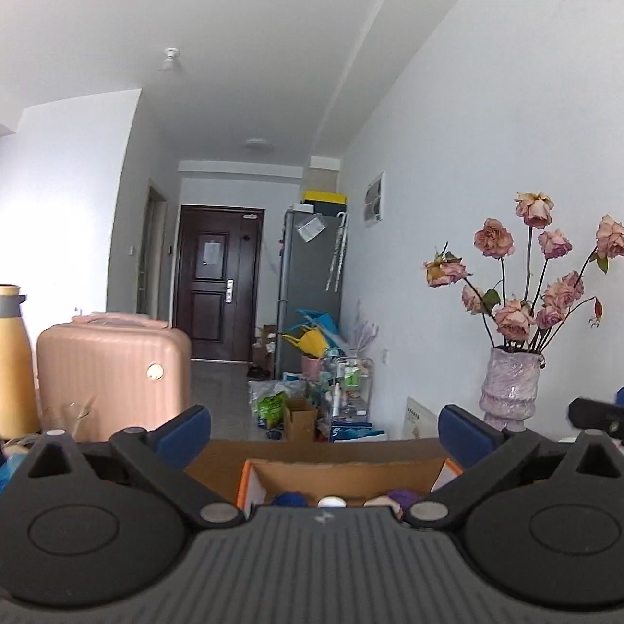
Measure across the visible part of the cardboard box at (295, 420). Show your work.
True size ≈ 23.4 cm
Edge pixels: (283, 420), (316, 420)
Apparent size = 316 − 283 = 33 px
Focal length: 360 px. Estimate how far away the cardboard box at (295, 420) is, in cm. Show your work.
Depth = focal length × true size / apparent size = 360 × 23.4 / 33 = 255.3 cm
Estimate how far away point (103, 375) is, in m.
0.531
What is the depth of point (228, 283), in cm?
474.1
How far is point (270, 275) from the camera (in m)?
4.815
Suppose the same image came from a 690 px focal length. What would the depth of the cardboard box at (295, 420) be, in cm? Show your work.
Depth = focal length × true size / apparent size = 690 × 23.4 / 33 = 489.3 cm
